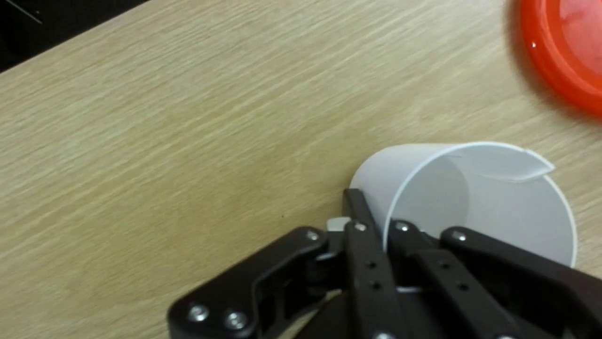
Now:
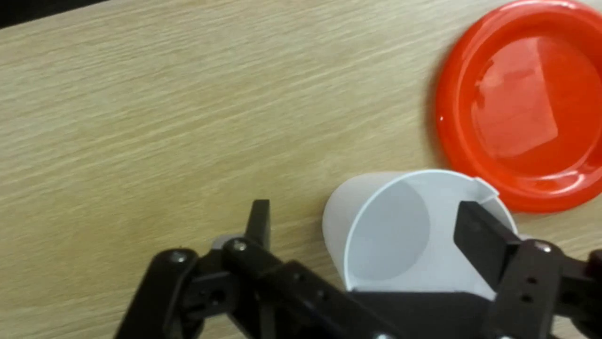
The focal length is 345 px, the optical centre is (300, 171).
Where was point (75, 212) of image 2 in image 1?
[175, 198]
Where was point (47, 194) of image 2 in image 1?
[147, 184]
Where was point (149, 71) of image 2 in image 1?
[225, 48]
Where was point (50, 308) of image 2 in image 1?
[166, 297]
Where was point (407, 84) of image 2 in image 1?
[486, 12]
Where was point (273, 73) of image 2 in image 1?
[346, 27]
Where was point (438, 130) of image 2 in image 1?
[531, 56]
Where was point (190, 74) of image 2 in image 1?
[264, 43]
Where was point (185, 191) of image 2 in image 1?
[278, 160]
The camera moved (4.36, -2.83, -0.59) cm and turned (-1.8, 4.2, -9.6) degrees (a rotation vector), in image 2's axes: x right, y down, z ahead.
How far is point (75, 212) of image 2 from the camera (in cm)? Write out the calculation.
Match in image 1: (175, 198)
Lens distortion: small
Without the rotation = (175, 198) rotated by (1.8, -4.2, 9.6) degrees = (144, 164)
Disparity in x = 144 - 75 = 69 px
Pixels from centre = 144 - 300 = -156 px
Depth = (focal length * move right - pixels from centre * move ahead) / disparity = (345 * 4.36 - (-156) * (-0.59)) / 69 = (1504.2 - 92.04) / 69 = 1412.16 / 69 = 20.5 cm
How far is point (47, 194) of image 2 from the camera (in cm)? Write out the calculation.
Match in image 1: (147, 184)
Lens distortion: small
Without the rotation = (147, 184) rotated by (1.8, -4.2, 9.6) degrees = (117, 145)
Disparity in x = 117 - 47 = 70 px
Pixels from centre = 117 - 300 = -183 px
Depth = (focal length * move right - pixels from centre * move ahead) / disparity = (345 * 4.36 - (-183) * (-0.59)) / 70 = (1504.2 - 107.97) / 70 = 1396.23 / 70 = 19.9 cm
